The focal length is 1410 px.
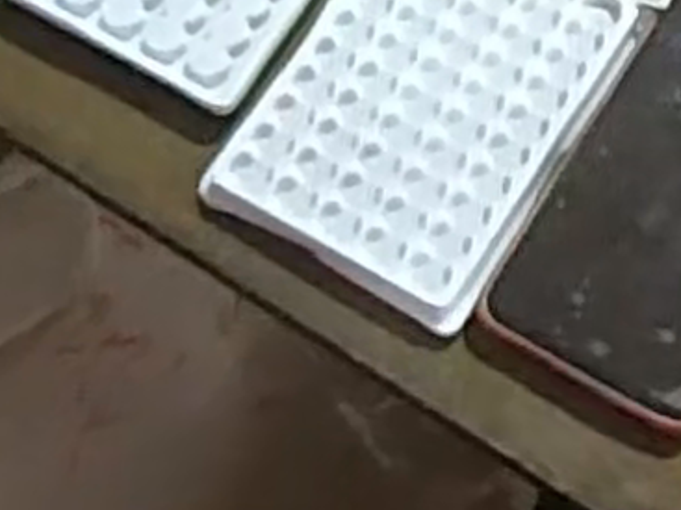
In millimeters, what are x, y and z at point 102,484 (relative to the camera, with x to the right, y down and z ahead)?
(-192, 190, 1191)

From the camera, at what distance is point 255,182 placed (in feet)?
1.463

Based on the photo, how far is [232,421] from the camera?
1.153 meters

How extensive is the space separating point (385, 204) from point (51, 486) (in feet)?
2.733

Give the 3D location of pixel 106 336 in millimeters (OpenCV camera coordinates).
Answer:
(-192, 70, 1226)

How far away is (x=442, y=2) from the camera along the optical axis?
46.2 cm

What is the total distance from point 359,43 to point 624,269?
11.3cm

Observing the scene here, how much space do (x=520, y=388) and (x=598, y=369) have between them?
0.079 feet

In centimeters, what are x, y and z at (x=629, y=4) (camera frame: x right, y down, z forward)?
(9.3, -8.1, 45.2)

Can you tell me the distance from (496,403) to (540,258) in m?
0.047

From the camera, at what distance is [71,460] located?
1.208 m

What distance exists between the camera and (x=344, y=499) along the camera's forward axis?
1073 millimetres

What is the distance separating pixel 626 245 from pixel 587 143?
0.119 feet

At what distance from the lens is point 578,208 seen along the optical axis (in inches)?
16.91

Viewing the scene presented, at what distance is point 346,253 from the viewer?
0.434m

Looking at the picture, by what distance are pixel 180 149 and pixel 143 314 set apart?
770 millimetres

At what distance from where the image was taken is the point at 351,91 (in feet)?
1.492

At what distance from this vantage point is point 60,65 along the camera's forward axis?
1.548 ft
